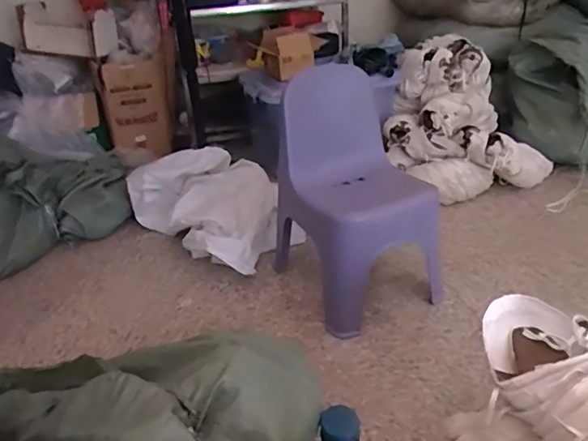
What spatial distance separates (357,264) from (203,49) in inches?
39.43

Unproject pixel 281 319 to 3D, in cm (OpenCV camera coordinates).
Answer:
(-3.2, 25.0, 129.6)

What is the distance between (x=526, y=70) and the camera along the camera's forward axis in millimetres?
1894

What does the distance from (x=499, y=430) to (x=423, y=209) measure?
1.789 ft

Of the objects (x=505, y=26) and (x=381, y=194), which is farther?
(x=505, y=26)

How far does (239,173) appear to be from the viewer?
161.9cm

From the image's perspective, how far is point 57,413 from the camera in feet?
2.557

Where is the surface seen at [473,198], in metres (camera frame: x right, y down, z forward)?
(0.595, -0.074, 1.704)

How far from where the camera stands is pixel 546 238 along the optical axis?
60.91 inches

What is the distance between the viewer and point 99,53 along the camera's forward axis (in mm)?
1534

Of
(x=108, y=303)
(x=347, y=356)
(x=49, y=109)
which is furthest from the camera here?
(x=49, y=109)

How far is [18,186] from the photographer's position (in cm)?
139.3

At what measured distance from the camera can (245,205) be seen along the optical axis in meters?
1.372

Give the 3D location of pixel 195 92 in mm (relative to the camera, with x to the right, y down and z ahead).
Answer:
(-325, -421, 1696)

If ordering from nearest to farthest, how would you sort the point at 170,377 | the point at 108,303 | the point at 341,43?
the point at 170,377 < the point at 108,303 < the point at 341,43

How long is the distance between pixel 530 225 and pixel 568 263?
0.181 m

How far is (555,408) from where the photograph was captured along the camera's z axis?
0.696m

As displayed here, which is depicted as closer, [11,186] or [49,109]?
[11,186]

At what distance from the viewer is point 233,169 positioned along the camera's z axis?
162.2cm

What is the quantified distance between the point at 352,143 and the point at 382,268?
34.1 cm

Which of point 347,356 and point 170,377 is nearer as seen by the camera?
point 170,377

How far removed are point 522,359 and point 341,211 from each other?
2.008 feet

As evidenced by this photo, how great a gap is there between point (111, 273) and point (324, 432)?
835 millimetres
